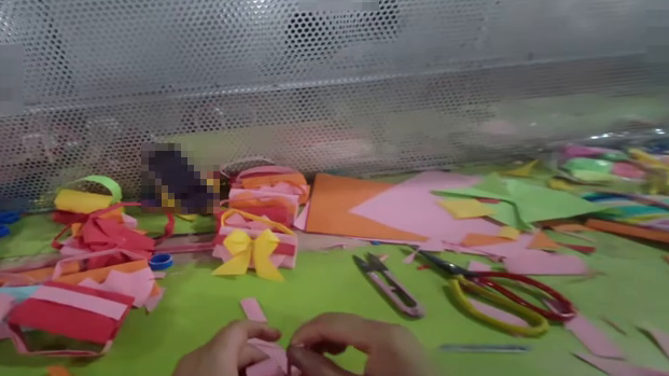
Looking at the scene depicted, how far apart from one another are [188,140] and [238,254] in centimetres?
38.7

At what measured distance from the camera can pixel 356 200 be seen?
2.169ft

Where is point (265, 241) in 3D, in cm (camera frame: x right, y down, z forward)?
(-8.5, 9.2, 44.3)

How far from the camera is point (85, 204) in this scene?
48.1 centimetres

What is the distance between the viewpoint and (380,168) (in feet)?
2.723

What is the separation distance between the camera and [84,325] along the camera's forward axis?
287 millimetres

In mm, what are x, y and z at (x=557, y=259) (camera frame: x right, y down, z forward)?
(247, 110, 537)

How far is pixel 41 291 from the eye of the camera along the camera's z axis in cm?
29.7

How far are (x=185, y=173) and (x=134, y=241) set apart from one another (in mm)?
208

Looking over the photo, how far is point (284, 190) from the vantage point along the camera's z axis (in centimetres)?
59.5

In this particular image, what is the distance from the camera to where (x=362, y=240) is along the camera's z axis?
54.1 cm

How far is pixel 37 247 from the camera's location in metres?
0.429

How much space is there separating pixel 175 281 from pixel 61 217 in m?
0.278

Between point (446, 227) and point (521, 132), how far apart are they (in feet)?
1.562

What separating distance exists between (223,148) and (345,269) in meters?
0.429

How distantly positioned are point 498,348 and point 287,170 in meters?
0.407

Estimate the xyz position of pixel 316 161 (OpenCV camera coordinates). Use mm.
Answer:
(-40, -79, 803)

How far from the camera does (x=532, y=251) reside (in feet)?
1.784
